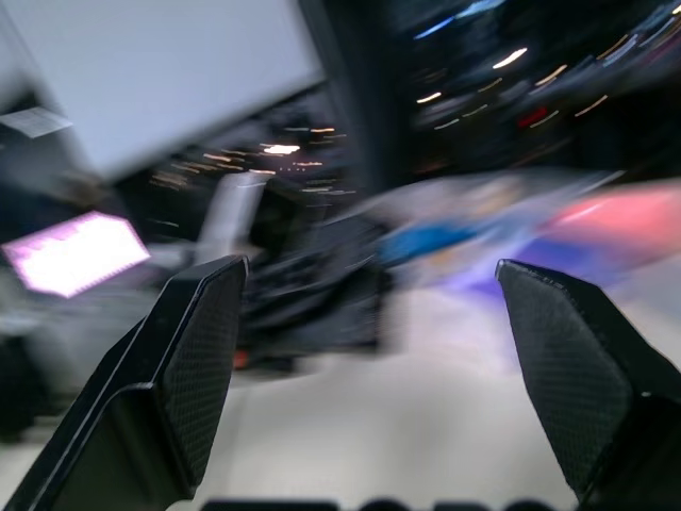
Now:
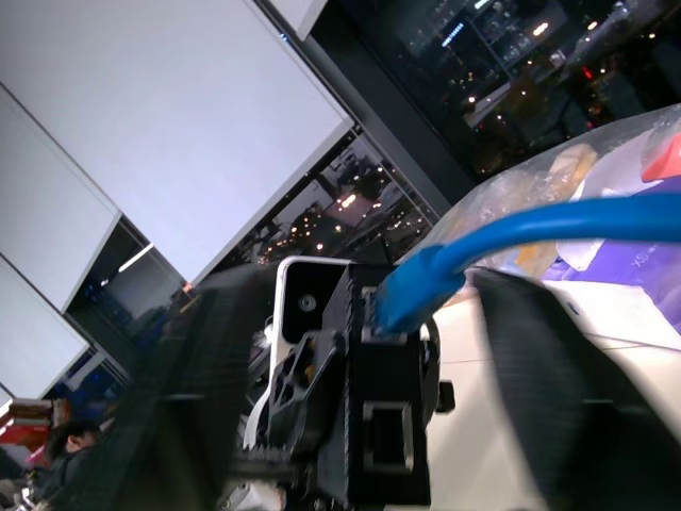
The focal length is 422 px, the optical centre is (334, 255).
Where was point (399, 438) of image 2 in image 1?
moved
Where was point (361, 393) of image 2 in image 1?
moved
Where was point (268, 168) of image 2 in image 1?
[221, 87]
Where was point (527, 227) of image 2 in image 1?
moved
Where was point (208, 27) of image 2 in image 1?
out of view
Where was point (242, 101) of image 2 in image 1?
[215, 6]
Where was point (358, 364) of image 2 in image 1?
moved
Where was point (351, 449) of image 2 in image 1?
moved
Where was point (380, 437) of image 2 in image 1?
moved
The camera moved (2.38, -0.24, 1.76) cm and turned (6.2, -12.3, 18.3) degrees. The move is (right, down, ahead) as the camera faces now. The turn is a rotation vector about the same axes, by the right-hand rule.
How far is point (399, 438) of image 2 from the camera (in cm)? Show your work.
Match in image 1: it moved, so can't triangulate
Estimated depth ~ 9.6 cm
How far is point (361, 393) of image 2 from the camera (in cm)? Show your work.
Match in image 1: it moved, so can't triangulate
Estimated depth ~ 9.8 cm
